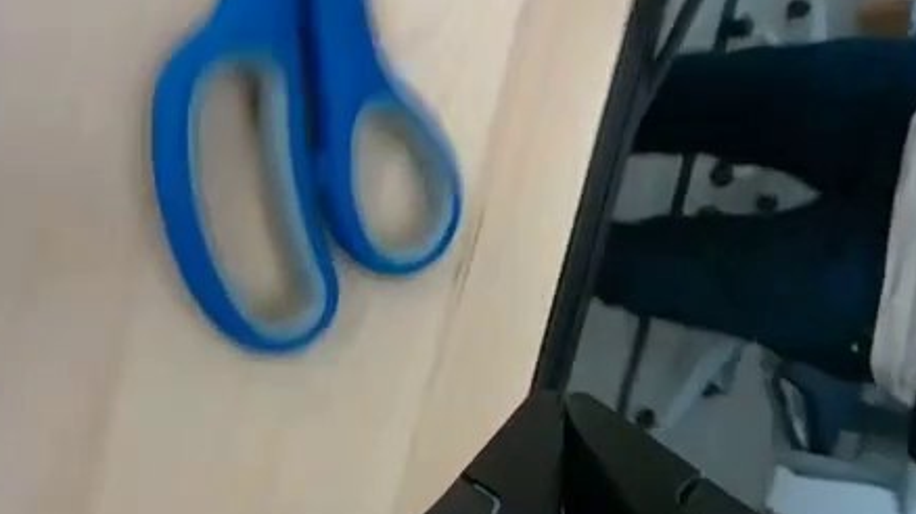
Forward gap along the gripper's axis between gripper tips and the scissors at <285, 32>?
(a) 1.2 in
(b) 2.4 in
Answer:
b
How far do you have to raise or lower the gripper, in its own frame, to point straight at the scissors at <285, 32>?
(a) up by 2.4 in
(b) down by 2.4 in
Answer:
a
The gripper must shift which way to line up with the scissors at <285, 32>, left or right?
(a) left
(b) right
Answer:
a
